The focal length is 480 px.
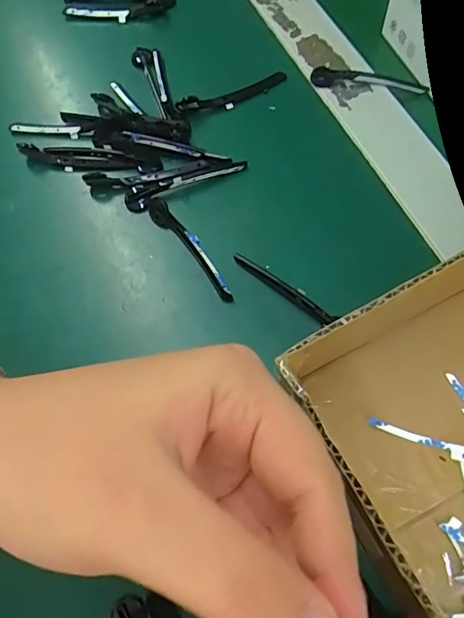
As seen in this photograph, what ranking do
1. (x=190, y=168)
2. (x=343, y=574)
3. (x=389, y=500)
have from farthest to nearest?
(x=190, y=168)
(x=389, y=500)
(x=343, y=574)

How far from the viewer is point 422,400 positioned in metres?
0.223

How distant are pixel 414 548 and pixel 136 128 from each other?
0.264m

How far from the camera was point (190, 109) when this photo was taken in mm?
302

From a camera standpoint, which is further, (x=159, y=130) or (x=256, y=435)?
(x=159, y=130)

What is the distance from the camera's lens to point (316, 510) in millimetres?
121

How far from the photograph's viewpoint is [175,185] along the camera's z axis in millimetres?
279

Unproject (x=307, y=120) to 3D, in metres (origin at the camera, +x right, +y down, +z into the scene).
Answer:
(0.047, -0.119, 0.302)

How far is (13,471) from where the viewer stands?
11.7 cm

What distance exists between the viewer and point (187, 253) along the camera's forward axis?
0.270 m

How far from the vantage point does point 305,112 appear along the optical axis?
0.303 m

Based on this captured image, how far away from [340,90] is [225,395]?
9.89 inches

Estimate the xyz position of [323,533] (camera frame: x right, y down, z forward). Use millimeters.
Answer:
(23, 56, 119)

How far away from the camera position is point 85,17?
1.126 ft

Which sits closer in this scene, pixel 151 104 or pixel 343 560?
pixel 343 560

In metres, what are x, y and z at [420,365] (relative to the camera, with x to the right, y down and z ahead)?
(0.090, 0.027, 0.228)

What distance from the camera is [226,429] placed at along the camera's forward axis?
12.9 cm

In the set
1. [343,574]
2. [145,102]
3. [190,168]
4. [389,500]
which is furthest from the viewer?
[145,102]

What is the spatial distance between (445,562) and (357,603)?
110mm

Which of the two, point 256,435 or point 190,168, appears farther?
point 190,168

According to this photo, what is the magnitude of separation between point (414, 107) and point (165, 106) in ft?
0.531

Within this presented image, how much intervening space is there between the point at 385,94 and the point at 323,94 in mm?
39

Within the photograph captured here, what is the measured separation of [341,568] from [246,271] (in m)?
0.165
